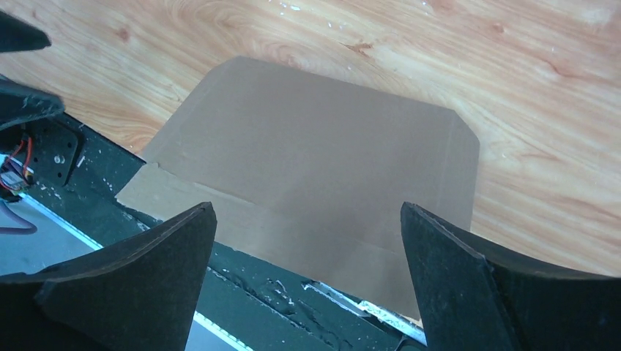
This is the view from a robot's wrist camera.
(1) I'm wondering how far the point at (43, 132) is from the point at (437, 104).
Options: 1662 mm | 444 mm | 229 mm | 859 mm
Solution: 444 mm
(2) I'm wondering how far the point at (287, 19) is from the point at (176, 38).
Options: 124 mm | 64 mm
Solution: 124 mm
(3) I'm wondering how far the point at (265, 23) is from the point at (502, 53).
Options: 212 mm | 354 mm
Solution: 212 mm
